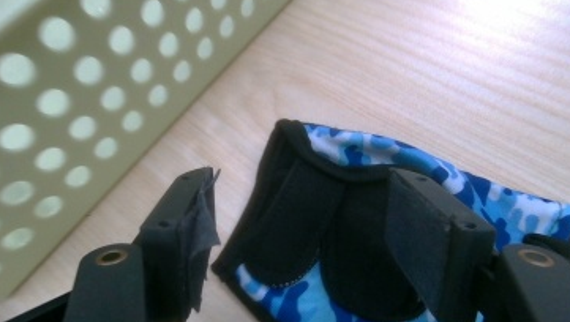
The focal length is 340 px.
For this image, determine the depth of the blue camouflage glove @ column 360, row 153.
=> Around 5.1 in.
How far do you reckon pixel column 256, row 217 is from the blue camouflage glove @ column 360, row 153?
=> Approximately 1.8 in.
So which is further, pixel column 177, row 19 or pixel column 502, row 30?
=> The more distant is pixel column 502, row 30.
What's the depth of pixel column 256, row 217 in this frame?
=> About 4.9 in from the camera.
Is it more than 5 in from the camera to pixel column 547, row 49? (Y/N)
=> Y
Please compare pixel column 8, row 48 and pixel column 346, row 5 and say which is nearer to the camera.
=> Pixel column 8, row 48, it seems.
